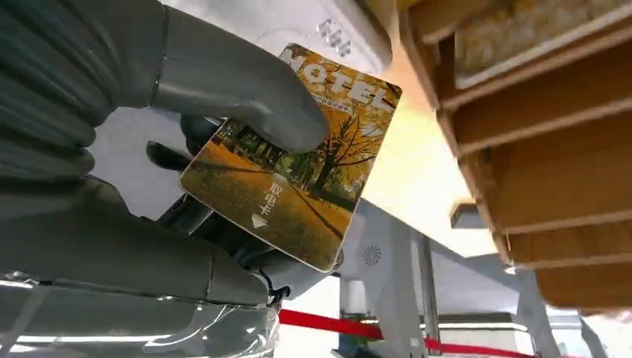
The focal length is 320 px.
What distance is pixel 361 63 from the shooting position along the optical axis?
0.539ft

